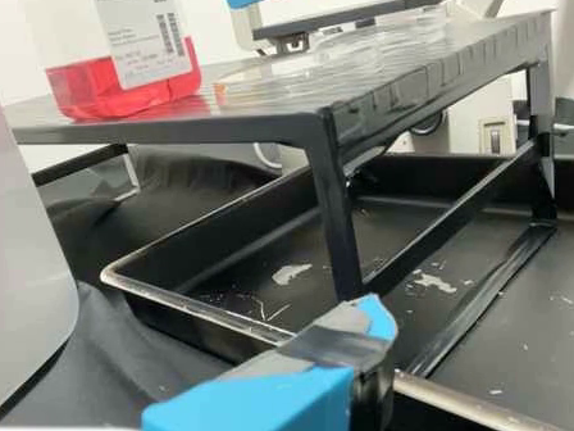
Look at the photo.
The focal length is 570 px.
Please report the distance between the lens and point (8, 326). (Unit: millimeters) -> 344 mm.
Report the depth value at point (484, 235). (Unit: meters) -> 0.426 m.
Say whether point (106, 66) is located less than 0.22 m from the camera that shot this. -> No.
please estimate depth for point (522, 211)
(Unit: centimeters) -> 44.7 cm.
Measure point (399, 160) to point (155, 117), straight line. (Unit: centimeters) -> 27.8 cm.
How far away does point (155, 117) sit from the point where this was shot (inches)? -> 11.8 in.
